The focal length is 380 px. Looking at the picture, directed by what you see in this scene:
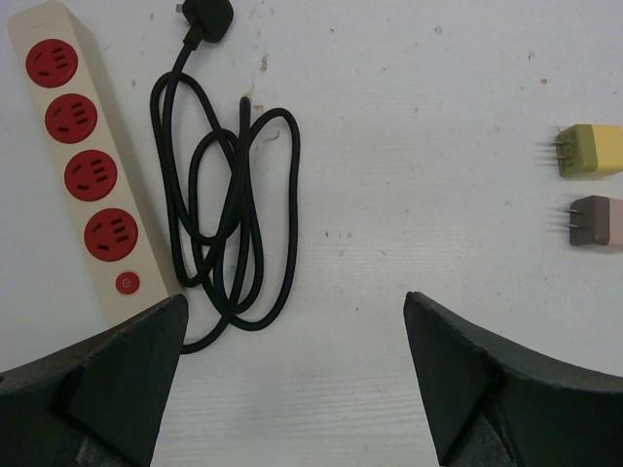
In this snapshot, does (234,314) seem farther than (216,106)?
No

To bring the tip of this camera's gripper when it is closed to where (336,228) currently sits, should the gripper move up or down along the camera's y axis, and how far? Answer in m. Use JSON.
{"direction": "up", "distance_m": 0.031}

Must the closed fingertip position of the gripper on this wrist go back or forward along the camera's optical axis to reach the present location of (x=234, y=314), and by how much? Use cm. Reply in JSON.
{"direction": "forward", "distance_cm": 13.2}

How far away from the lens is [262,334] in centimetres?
28.6

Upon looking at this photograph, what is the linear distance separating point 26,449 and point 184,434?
23.7 cm

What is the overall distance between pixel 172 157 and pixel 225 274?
3.89 inches

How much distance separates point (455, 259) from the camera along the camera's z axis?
1.019 feet

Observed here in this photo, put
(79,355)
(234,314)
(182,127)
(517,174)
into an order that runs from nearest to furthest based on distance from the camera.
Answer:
(79,355), (234,314), (182,127), (517,174)

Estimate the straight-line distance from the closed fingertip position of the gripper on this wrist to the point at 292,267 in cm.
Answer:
13.9

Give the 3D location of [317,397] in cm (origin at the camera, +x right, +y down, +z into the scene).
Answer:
(0.0, 12.0, 28.3)

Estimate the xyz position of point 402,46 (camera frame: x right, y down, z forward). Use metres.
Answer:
(0.075, -0.170, 0.336)

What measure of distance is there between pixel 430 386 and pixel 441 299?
0.641 ft

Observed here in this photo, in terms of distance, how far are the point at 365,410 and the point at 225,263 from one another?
15.4 centimetres

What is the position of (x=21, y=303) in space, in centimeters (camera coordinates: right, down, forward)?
(-21.5, 4.8, 27.2)

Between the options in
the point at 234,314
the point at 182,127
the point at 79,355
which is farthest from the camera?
the point at 182,127

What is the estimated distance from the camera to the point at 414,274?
1.000 ft

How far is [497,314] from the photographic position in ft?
1.007

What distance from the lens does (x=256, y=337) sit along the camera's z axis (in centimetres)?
28.5

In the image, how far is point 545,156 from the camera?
33.4cm

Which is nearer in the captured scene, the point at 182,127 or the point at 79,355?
the point at 79,355

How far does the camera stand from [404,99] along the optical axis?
328 millimetres

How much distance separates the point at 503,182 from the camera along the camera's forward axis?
0.326m

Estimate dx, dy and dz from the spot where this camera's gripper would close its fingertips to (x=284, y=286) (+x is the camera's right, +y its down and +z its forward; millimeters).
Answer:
(-17, 13, 136)

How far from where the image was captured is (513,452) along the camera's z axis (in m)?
0.072

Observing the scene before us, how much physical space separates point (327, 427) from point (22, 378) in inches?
9.60

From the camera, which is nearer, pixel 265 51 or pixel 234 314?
pixel 234 314

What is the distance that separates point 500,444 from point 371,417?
228mm
